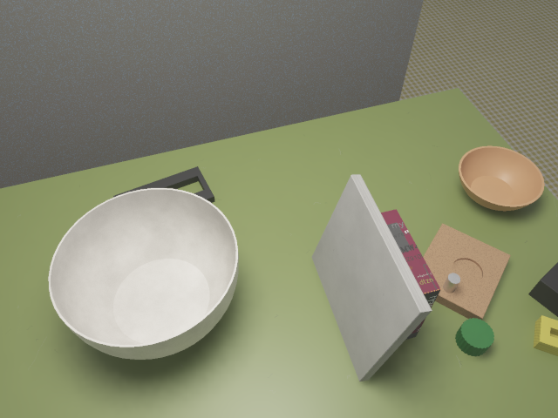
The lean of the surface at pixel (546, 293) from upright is 0 deg.
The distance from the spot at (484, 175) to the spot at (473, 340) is 27.3 centimeters.
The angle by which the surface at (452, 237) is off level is 0 deg.
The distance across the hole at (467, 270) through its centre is 3.7 centimeters.
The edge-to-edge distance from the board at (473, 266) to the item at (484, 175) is 5.1 centimeters.
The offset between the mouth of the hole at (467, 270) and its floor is 0.3 centimeters.
